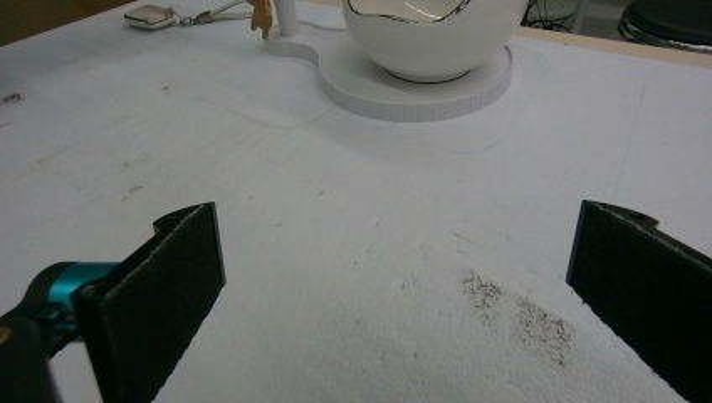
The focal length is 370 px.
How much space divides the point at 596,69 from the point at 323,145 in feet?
0.791

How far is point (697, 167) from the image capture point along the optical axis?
8.48 inches

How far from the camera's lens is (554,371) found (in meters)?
0.144

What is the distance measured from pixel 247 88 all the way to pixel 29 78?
0.845 feet

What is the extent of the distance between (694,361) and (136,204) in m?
0.263

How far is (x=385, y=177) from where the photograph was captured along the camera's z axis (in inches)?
9.10

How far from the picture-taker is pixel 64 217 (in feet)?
0.751

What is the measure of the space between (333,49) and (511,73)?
0.159m

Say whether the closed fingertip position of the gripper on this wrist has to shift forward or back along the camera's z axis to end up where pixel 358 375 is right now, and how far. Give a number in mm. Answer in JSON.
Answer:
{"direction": "forward", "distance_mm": 36}

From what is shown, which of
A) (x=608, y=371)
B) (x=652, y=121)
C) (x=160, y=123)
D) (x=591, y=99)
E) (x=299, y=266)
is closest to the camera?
(x=608, y=371)

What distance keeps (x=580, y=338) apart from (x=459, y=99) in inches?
6.85

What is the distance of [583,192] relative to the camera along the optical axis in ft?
0.684

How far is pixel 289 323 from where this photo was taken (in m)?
0.168

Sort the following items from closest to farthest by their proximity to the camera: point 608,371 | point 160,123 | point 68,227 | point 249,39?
point 608,371
point 68,227
point 160,123
point 249,39

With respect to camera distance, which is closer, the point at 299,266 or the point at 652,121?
the point at 299,266

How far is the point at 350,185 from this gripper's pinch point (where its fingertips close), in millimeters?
117

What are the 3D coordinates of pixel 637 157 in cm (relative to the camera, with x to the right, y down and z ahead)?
(17.5, -2.7, 22.6)

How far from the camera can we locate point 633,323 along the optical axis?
0.077 metres

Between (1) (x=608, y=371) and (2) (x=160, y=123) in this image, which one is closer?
(1) (x=608, y=371)

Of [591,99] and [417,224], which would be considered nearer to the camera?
[417,224]

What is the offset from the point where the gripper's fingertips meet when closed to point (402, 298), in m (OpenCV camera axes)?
(0.013, 0.039, 0.059)

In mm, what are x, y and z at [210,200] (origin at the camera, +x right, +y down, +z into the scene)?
(-91, 0, 229)

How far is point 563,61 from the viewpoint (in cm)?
32.0

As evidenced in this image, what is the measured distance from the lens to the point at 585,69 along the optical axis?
12.05 inches

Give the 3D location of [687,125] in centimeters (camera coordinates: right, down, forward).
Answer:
(22.3, -5.1, 24.4)

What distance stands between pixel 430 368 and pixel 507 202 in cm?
10.6

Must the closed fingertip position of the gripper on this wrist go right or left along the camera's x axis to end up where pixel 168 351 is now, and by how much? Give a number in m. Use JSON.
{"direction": "left", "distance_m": 0.044}
